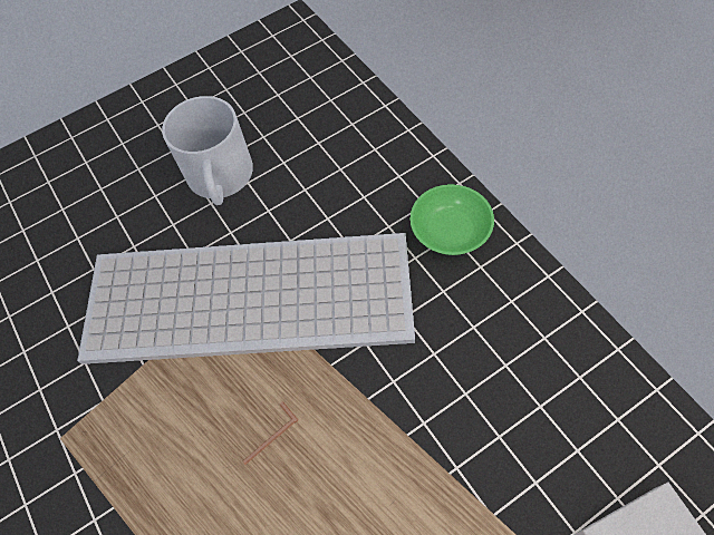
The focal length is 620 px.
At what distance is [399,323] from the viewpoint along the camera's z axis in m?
0.644

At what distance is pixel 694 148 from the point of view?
68.69 inches

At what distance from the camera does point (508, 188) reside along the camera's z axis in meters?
1.724

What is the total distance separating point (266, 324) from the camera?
0.654 m

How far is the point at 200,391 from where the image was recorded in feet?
2.100

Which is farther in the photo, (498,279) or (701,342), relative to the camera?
(701,342)

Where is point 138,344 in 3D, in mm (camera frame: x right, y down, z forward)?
(-231, 82, 653)

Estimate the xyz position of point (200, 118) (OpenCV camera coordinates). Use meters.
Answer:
(-0.190, -0.181, 0.748)

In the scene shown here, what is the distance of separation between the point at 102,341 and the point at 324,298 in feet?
0.791

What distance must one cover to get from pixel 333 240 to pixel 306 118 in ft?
0.657

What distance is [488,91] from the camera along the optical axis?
1.899m

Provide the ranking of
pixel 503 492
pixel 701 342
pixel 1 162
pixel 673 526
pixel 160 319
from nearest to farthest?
1. pixel 673 526
2. pixel 503 492
3. pixel 160 319
4. pixel 1 162
5. pixel 701 342

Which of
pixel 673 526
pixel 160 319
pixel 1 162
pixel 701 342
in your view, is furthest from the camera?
pixel 701 342

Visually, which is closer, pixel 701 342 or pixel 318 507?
pixel 318 507

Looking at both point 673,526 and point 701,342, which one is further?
point 701,342

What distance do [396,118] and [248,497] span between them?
1.601ft

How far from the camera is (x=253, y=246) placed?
70.5 cm

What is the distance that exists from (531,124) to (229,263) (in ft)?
4.512

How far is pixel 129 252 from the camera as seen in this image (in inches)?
28.13

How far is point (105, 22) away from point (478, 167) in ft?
4.659

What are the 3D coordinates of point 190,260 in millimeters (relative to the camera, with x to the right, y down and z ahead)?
(-189, -8, 699)

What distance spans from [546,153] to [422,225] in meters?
1.197

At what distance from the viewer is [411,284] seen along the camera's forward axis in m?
0.684
